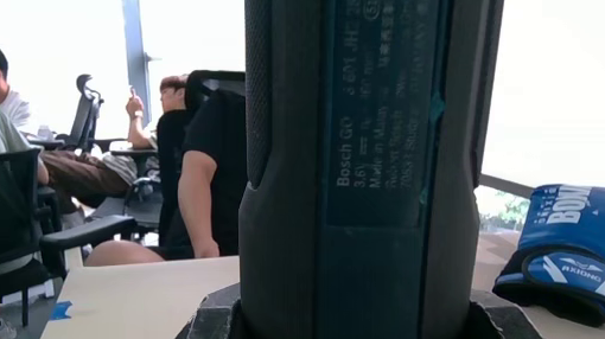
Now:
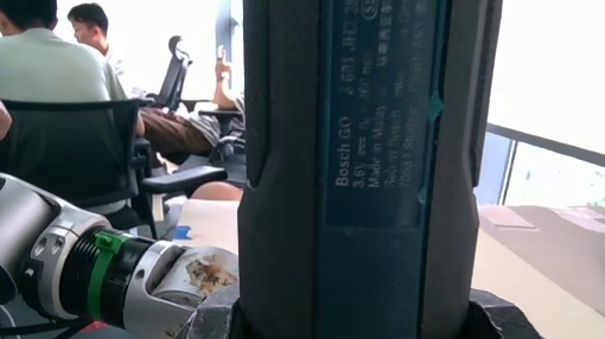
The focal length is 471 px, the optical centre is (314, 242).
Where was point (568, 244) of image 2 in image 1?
hidden
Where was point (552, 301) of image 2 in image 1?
out of view
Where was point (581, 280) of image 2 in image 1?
hidden
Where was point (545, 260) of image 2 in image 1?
hidden
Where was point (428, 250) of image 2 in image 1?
on the gripper
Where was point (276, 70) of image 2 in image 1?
on the gripper
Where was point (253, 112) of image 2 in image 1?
on the gripper
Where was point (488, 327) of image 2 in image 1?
on the gripper
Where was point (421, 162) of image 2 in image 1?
on the gripper
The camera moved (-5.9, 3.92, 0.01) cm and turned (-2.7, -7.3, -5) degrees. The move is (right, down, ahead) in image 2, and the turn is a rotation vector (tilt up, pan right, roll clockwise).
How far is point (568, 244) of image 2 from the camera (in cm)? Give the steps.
In image 1: hidden, so can't triangulate
Estimated depth ≈ 58.5 cm
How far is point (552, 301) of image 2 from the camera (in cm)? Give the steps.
In image 1: out of view, so can't triangulate
Estimated depth ≈ 43.4 cm
